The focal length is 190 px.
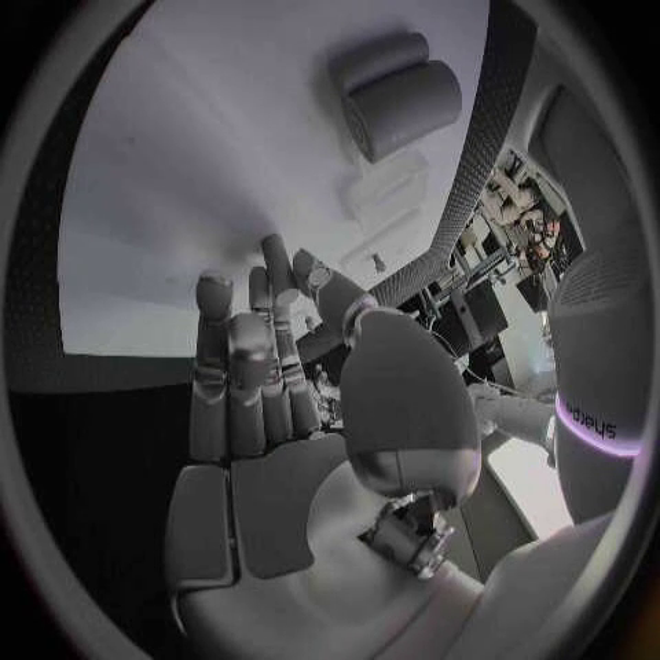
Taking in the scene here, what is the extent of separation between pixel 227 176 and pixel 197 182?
17 mm

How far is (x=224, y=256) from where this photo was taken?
12.4cm

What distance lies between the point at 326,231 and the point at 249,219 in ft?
0.238

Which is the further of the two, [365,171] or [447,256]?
[447,256]

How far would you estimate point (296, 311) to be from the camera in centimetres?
27.1

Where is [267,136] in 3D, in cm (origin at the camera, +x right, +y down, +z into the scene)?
(-3.0, -7.9, 7.2)

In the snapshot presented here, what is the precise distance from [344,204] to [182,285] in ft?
0.471

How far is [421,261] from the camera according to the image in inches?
14.63

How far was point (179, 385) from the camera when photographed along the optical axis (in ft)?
0.918

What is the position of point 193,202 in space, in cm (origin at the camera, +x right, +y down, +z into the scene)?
(-7.5, -5.7, 7.9)

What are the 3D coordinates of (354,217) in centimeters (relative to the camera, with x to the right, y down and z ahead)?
(2.6, -8.3, 16.0)

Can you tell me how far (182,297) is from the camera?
13.0 cm

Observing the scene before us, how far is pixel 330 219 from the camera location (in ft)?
0.485

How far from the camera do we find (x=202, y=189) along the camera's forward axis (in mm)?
76

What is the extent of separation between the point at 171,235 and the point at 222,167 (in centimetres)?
4.8

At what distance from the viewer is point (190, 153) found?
5.8 cm

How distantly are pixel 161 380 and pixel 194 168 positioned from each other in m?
0.295

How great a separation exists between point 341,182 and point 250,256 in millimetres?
85

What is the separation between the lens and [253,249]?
135 millimetres

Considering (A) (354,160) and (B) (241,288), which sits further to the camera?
(B) (241,288)

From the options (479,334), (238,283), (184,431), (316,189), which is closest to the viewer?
(316,189)

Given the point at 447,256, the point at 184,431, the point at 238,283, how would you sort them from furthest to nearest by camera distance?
the point at 447,256 → the point at 184,431 → the point at 238,283

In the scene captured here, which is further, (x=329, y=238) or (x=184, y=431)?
(x=184, y=431)
